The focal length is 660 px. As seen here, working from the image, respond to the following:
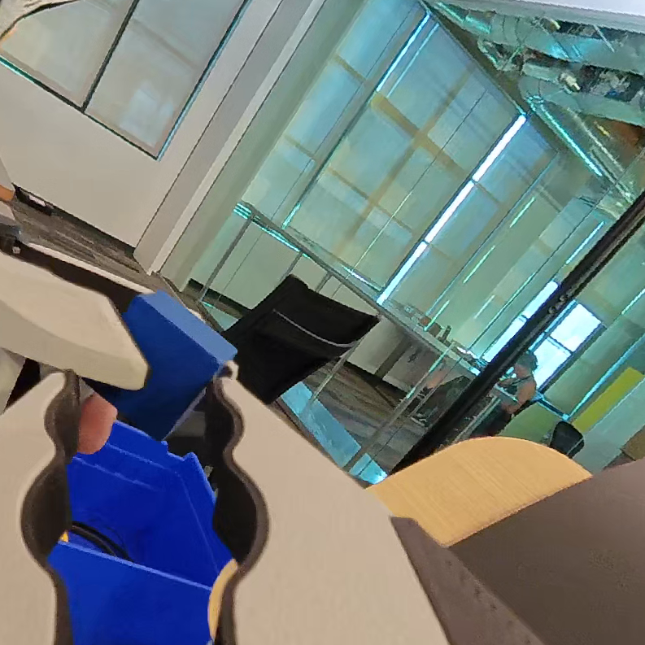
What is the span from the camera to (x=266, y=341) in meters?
1.302

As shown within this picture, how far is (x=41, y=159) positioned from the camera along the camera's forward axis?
4.842 meters

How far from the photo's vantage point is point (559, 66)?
18.019 feet

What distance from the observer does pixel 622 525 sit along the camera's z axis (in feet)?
1.292

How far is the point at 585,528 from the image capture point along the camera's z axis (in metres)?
0.387

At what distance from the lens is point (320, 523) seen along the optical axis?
0.301 feet

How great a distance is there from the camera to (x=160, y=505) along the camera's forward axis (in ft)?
2.090
